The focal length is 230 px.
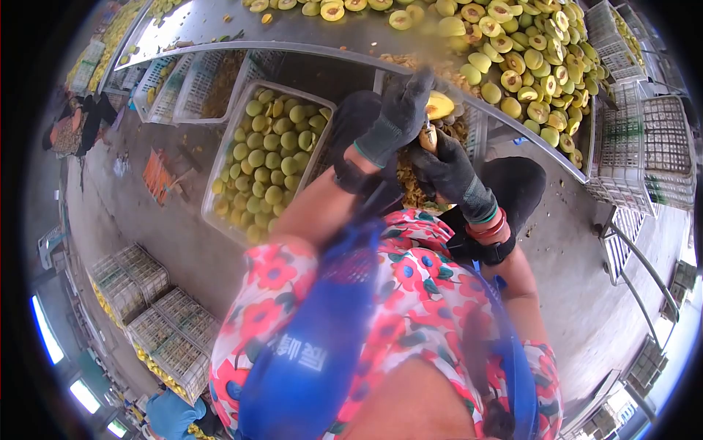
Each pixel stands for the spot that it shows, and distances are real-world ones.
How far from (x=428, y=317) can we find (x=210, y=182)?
79.5 cm

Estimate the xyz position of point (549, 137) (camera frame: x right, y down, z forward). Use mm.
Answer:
(454, -220, 406)

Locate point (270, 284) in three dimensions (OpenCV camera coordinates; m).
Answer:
(-0.104, 0.062, 0.211)

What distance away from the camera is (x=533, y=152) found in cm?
79.4

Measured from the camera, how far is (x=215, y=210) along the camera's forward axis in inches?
27.17

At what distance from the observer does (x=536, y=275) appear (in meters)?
0.924

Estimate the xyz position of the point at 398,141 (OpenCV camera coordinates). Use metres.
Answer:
(0.032, -0.097, 0.252)

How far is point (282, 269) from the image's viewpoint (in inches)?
9.24

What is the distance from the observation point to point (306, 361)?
0.140 metres

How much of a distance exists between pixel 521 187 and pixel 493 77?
289mm

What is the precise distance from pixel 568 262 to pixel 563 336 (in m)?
0.527

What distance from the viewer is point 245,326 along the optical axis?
0.159m

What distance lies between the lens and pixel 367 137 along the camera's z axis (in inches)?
10.35

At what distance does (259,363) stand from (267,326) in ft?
0.120

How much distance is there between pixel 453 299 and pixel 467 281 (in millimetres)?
39

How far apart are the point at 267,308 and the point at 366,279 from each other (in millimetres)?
105

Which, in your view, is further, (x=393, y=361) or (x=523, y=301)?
(x=523, y=301)

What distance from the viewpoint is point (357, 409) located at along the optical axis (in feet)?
0.406

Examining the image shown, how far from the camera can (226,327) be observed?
0.523 ft
